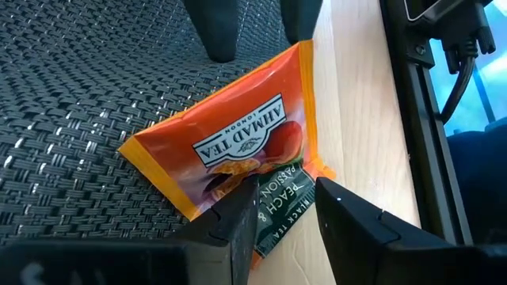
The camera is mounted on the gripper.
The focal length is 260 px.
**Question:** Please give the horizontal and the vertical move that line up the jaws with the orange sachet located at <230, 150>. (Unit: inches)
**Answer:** left by 1, up by 1

